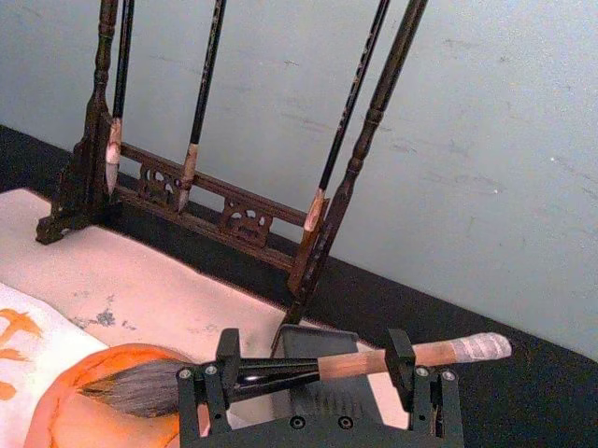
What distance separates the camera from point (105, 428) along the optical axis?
202 mm

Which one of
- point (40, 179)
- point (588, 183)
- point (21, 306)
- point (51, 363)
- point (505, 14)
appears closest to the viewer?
point (51, 363)

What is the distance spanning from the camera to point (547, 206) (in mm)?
413

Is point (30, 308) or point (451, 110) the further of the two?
point (451, 110)

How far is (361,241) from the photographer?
0.49 meters

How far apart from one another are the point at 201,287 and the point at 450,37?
0.37 meters

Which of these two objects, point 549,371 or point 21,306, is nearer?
point 21,306

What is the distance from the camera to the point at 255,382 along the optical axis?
203 mm

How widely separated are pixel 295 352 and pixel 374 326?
159 mm

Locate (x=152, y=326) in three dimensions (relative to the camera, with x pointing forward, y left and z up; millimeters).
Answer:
(300, 118, -83)

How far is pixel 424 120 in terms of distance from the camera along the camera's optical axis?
42.1 cm

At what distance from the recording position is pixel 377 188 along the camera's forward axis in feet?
1.52

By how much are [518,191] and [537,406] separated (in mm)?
224

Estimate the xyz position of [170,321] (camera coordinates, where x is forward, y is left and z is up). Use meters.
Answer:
(0.309, 0.106, -0.082)

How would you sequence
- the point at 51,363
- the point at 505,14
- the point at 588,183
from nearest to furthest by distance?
the point at 51,363, the point at 505,14, the point at 588,183

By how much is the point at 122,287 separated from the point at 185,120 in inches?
10.60

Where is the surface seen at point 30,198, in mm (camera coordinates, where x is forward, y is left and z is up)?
(416, 305, 30)

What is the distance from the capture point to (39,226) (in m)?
0.35

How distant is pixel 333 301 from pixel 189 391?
0.970ft

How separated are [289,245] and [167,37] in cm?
31.7

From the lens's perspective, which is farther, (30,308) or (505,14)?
(505,14)

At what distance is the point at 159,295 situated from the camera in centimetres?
33.4

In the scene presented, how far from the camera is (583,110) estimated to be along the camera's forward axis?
0.37m
